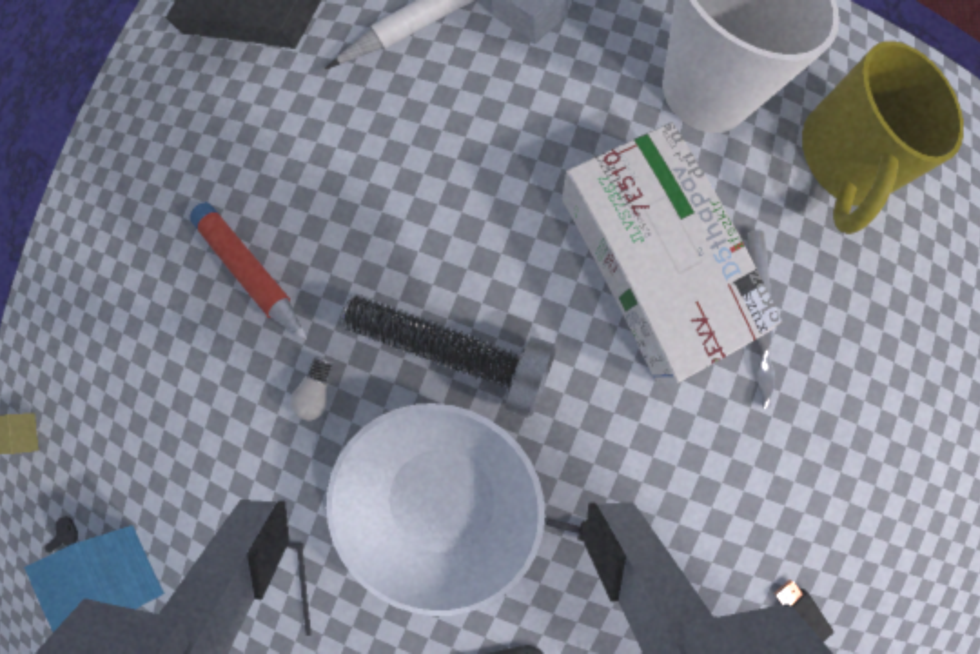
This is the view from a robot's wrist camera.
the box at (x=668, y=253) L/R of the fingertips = right
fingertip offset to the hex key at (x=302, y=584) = left 3.0 inches; down 4.6 inches; forward 5.3 inches
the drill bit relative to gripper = right 6.7 inches; up 0.9 inches; forward 4.9 inches
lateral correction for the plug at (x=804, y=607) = right 8.0 inches
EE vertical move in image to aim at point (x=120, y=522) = down
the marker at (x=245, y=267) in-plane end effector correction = left 4.2 inches; up 2.3 inches
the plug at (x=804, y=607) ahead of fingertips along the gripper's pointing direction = 3.2 inches
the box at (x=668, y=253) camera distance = 9.2 inches
